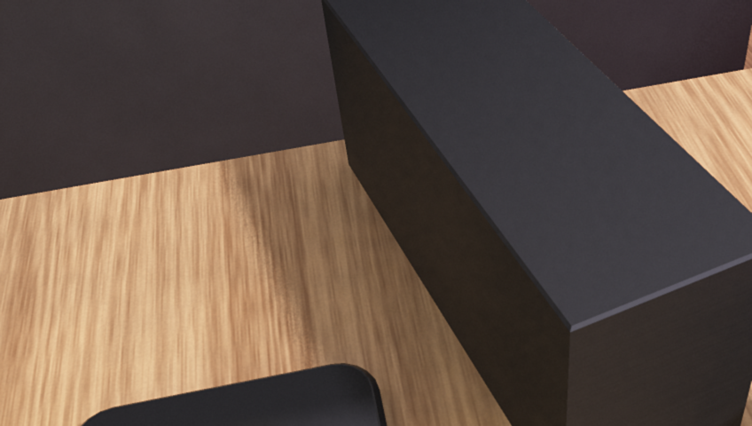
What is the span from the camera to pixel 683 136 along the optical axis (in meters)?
0.302

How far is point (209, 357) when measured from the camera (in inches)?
10.18

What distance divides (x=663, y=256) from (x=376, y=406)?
80mm

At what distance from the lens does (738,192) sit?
0.282 meters

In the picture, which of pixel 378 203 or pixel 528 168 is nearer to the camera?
pixel 528 168

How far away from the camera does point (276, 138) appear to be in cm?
52.3

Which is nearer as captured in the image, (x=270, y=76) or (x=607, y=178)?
(x=607, y=178)

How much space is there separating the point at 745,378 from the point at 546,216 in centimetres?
5.9

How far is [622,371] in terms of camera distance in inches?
7.48

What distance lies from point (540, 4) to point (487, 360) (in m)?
0.297

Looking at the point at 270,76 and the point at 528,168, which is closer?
the point at 528,168

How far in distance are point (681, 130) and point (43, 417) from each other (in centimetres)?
20.2

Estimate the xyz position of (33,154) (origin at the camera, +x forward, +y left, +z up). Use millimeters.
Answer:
(508, 176, 30)

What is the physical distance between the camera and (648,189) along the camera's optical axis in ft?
0.650

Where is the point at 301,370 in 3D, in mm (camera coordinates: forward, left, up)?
(242, 18, -39)

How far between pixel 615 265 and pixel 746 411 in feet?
0.233

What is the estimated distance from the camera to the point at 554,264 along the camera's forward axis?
0.611 feet

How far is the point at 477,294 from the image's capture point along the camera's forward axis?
0.222 meters

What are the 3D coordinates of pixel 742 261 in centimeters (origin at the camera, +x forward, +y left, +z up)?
(18.3, -6.8, -0.9)

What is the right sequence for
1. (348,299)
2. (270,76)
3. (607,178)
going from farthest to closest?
(270,76) > (348,299) > (607,178)

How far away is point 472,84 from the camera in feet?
0.755

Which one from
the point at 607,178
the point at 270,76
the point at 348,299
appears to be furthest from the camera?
the point at 270,76

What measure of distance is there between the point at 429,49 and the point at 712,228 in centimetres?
8.6
